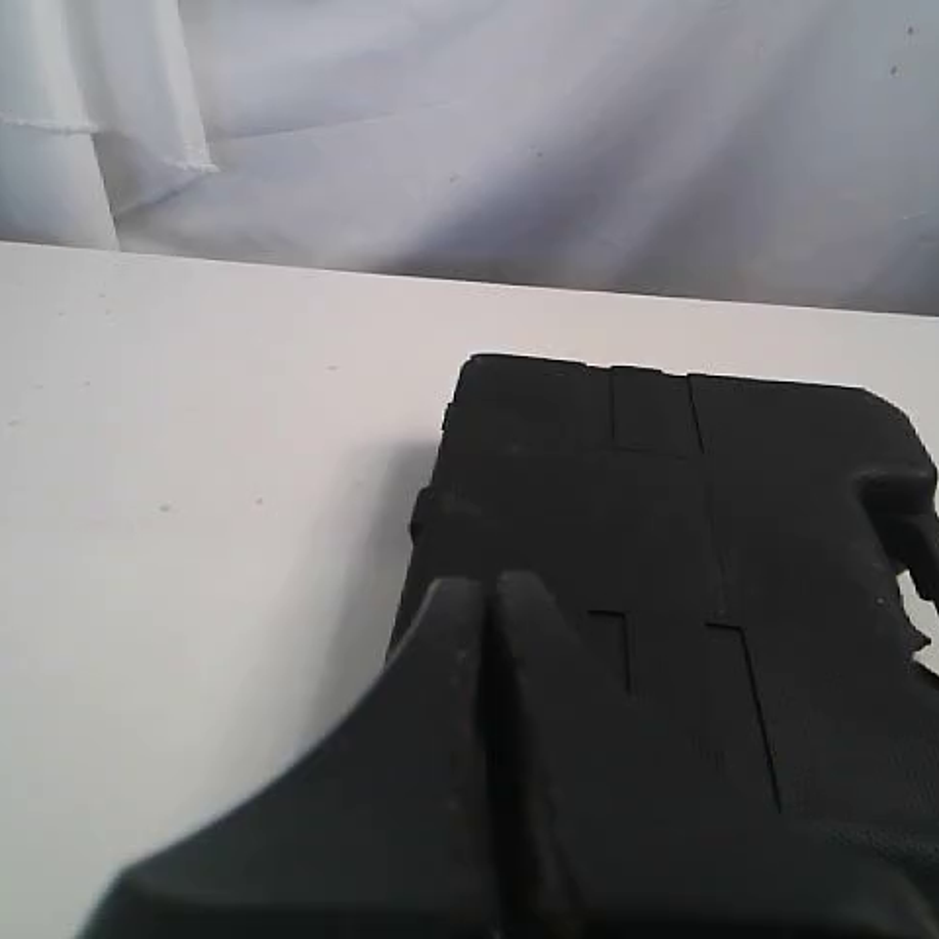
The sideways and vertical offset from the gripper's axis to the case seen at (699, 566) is 0.074 m to the right and 0.088 m down.
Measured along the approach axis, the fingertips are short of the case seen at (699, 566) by 0.189 m.
